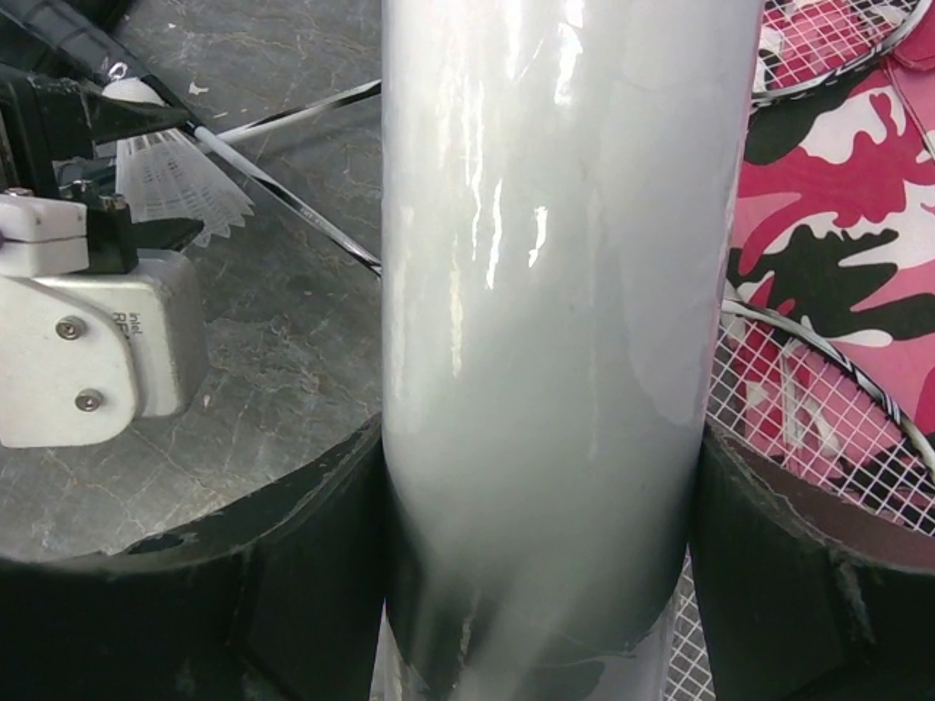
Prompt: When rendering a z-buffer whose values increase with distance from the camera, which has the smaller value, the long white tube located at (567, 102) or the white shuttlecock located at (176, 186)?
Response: the long white tube

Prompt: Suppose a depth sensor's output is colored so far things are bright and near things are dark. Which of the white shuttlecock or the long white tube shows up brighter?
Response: the white shuttlecock

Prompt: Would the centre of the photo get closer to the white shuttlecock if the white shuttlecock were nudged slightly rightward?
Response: yes

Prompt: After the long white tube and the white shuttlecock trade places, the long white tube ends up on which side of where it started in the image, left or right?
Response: left

